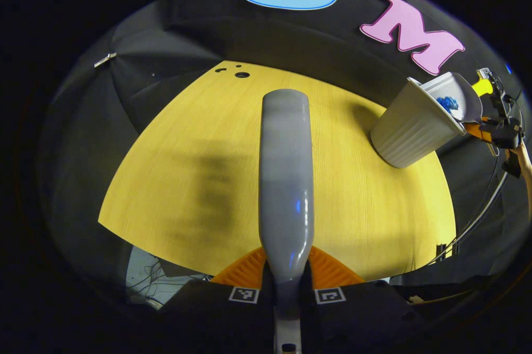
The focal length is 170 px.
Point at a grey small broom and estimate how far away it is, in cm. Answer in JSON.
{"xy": [286, 178], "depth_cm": 10.7}
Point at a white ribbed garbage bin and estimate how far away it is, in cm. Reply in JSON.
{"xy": [410, 128], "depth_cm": 32.3}
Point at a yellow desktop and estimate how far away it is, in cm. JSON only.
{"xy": [189, 189], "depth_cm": 26.7}
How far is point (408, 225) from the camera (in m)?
0.342
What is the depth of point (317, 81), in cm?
55.6
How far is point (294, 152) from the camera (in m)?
0.112
